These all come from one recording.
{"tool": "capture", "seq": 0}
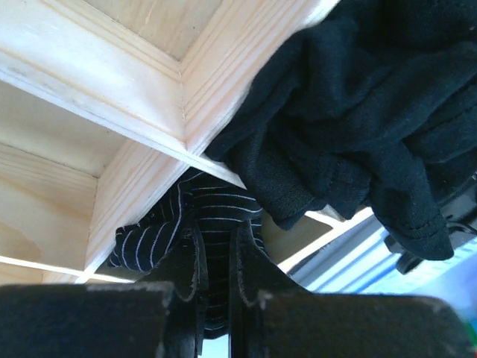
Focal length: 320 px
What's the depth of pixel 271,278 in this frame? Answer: about 7.9cm
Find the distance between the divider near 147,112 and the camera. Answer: about 8.9cm
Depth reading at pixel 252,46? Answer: about 8.1cm
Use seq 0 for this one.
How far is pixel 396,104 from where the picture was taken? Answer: about 6.6cm
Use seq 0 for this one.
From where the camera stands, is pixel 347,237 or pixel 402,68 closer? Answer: pixel 402,68
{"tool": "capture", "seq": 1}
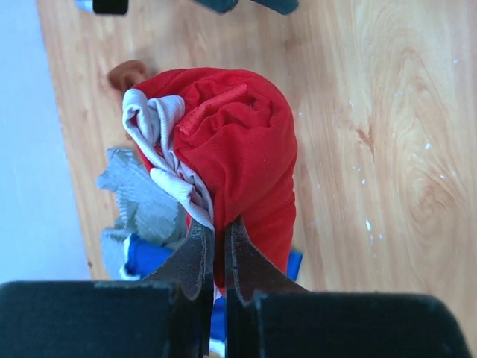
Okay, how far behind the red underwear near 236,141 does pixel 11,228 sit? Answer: about 36.5cm
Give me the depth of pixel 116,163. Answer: about 43.4cm
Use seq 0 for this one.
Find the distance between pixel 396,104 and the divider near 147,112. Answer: about 6.2cm
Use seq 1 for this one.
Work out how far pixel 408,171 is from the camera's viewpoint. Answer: about 26.0cm
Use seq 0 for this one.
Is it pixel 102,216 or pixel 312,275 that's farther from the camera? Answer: pixel 312,275
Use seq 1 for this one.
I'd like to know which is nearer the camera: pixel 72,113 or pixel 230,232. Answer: pixel 230,232
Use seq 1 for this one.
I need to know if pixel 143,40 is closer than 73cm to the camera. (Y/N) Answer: Y
